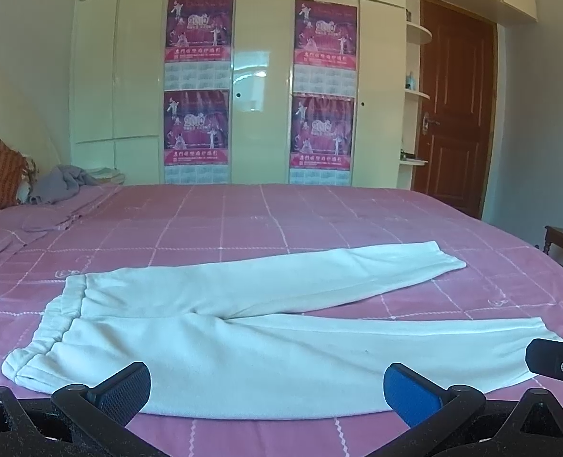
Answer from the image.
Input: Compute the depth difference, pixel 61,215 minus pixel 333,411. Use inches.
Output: 25.3 in.
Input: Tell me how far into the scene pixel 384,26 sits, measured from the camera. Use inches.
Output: 77.6 in.
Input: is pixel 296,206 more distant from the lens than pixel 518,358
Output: Yes.
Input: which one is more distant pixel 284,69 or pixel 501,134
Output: Pixel 501,134.
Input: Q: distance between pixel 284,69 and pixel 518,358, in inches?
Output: 77.1 in.
